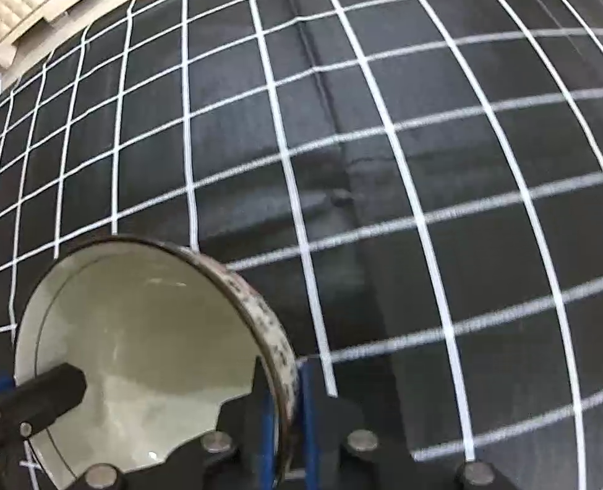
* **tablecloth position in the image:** (x=471, y=159)
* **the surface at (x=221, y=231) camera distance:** 183 millimetres
